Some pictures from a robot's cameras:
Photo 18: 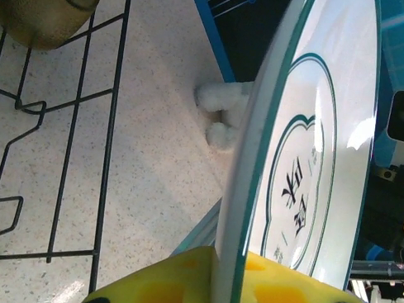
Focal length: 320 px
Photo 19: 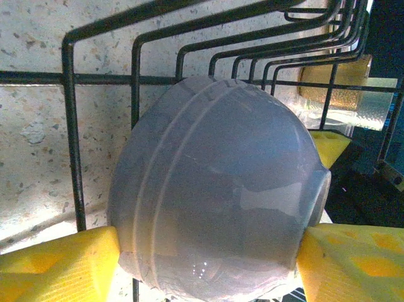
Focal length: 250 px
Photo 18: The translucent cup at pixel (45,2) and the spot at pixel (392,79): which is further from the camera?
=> spot at pixel (392,79)
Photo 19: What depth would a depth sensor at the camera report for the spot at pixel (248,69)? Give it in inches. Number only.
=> 8.7
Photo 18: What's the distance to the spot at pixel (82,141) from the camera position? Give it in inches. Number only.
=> 15.3
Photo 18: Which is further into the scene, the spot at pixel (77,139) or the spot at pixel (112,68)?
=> spot at pixel (112,68)
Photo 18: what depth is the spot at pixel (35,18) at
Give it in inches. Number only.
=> 11.7
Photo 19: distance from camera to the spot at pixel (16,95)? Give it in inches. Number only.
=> 3.4
